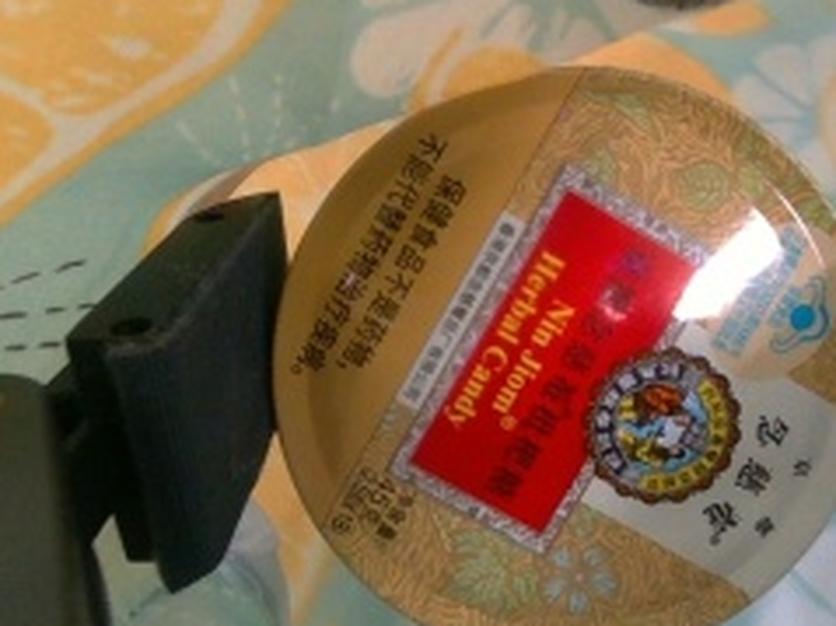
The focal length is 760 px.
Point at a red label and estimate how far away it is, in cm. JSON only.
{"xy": [582, 316], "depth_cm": 8.8}
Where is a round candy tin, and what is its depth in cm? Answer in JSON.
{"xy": [575, 361], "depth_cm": 8.8}
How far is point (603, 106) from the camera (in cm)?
8.7
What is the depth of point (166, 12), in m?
0.162
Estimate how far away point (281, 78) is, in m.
0.161
